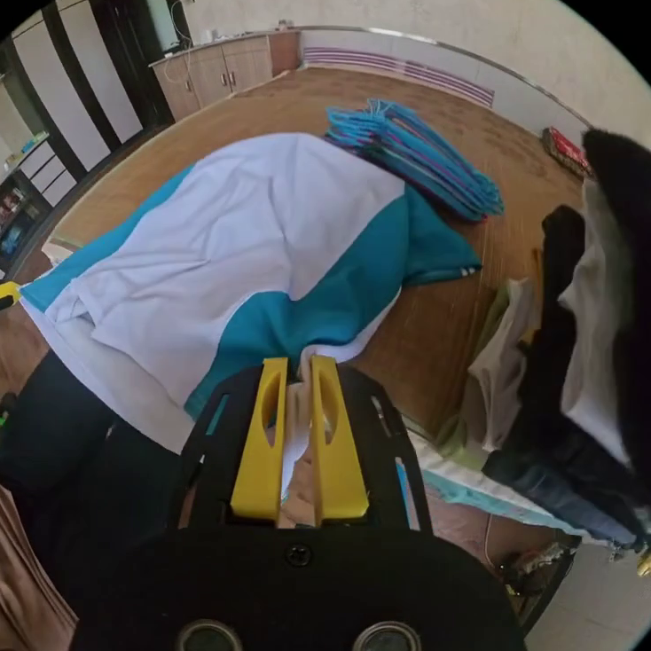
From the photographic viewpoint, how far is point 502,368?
0.885 feet

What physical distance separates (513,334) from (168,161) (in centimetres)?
95.4

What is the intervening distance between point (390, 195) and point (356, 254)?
151 mm

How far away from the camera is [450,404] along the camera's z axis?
1.045ft

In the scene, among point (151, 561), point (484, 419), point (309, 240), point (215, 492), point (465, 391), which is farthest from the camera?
point (309, 240)

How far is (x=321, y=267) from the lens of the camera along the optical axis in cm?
34.9

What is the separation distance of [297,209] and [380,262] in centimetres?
15.6

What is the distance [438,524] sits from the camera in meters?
0.667

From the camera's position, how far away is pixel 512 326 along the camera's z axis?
11.56 inches

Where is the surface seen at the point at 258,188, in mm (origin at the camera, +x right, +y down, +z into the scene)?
(-111, -244, 395)

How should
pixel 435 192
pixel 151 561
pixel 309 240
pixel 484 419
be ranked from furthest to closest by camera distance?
pixel 435 192, pixel 309 240, pixel 484 419, pixel 151 561

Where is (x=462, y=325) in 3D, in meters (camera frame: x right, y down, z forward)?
(0.222, -0.005, 0.372)

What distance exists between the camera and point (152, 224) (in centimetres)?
36.7

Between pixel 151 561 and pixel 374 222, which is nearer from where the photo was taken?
pixel 151 561

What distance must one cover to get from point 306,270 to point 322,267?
23 millimetres

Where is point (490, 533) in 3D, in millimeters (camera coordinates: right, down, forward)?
(695, 778, 631)

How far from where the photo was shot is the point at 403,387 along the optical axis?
0.324m

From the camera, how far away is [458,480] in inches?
11.31

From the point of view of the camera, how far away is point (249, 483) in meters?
0.057

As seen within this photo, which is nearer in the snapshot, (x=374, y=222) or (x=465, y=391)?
(x=465, y=391)

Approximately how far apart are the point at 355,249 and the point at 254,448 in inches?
13.18

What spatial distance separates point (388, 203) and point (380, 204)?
0.56 inches

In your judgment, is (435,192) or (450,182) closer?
(450,182)
